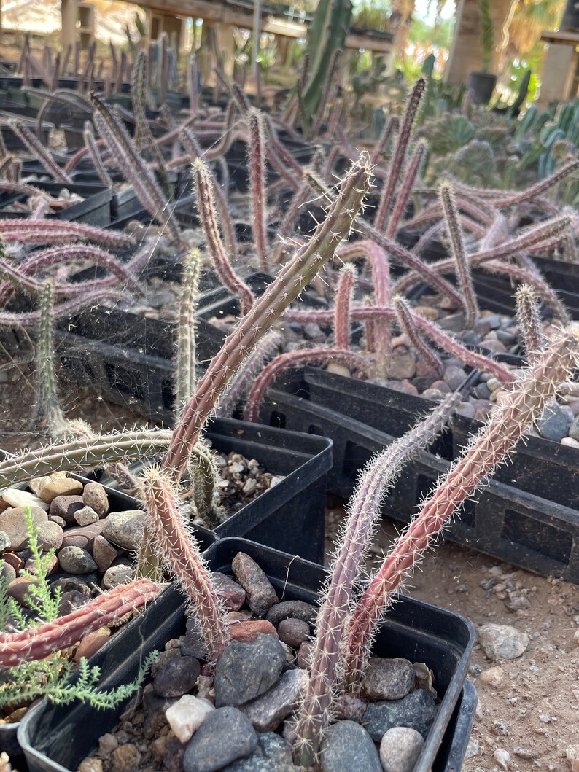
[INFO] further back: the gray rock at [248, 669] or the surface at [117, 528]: the surface at [117, 528]
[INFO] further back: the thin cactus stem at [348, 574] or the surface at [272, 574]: the surface at [272, 574]
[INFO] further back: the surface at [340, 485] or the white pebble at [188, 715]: the surface at [340, 485]
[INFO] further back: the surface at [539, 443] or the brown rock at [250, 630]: the surface at [539, 443]
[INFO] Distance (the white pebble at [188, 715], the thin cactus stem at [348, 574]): 71 millimetres
